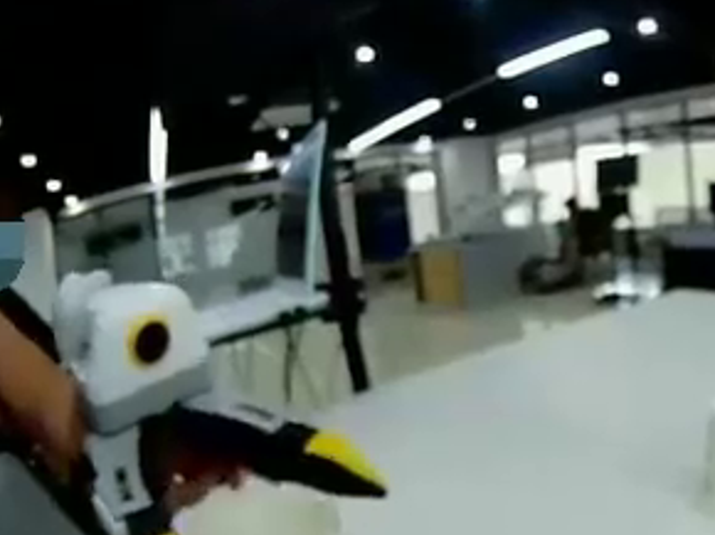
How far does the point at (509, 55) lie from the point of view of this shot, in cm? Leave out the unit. 489.3
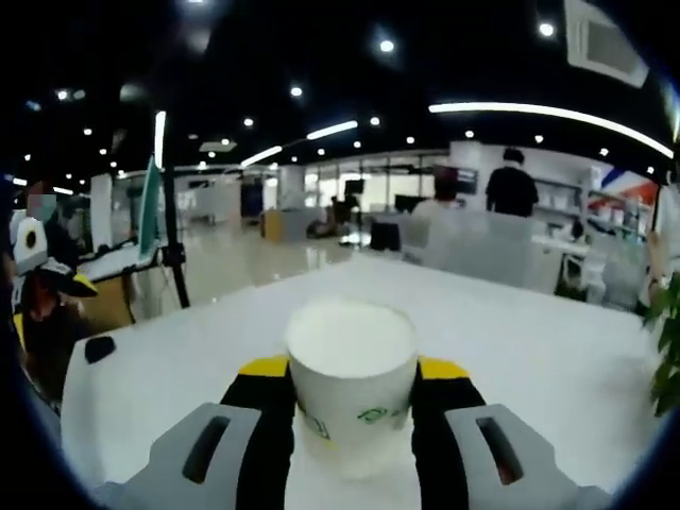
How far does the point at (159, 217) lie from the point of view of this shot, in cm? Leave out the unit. 428.5
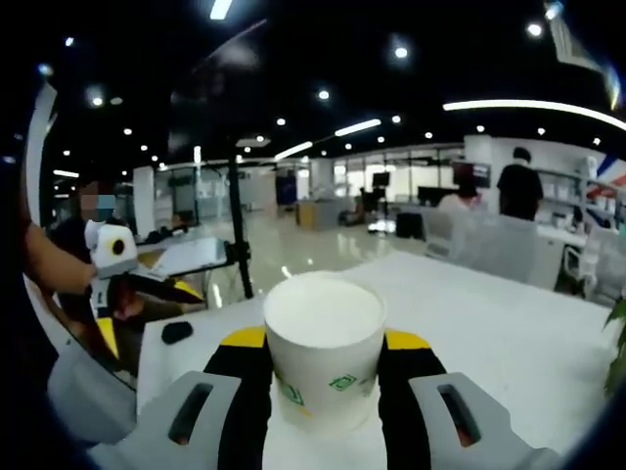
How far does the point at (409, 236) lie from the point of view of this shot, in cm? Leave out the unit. 428.3
